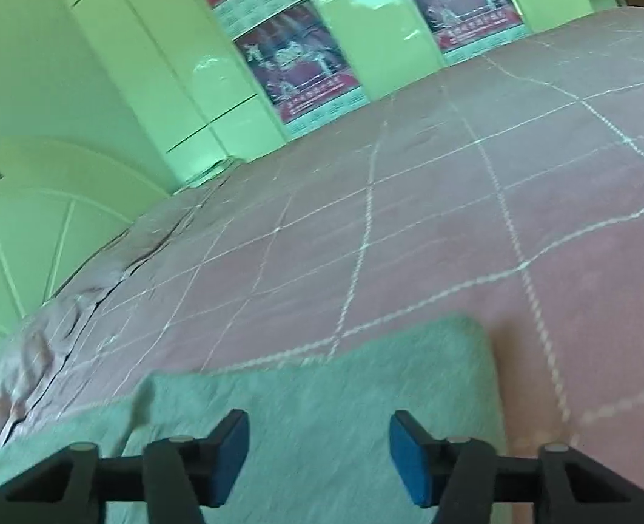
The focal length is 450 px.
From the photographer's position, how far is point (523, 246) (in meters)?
0.307

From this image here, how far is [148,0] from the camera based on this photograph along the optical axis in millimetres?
1674

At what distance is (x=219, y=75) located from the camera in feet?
6.044

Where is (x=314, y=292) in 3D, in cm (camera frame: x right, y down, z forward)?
(-0.7, 3.0, 43.8)

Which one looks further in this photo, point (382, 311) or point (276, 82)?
point (276, 82)

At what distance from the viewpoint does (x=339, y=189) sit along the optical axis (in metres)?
0.663

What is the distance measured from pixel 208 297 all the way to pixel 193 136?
160.7 cm

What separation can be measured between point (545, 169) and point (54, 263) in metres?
1.366

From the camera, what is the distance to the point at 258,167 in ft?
4.348

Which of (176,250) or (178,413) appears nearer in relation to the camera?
(178,413)

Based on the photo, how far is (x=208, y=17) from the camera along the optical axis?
1708 mm

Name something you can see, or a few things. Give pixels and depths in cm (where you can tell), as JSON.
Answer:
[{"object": "grey pants", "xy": [332, 388]}, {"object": "bedspread", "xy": [604, 242], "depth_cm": 25.6}]

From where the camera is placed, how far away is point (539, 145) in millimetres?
444

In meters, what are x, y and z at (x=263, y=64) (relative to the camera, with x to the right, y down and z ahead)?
(-0.247, -0.845, 1.801)

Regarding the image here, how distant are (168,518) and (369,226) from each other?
17.59 inches

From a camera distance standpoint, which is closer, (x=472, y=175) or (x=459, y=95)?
(x=472, y=175)

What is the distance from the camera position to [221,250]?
2.320ft

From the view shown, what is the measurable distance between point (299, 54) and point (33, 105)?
107.7 centimetres
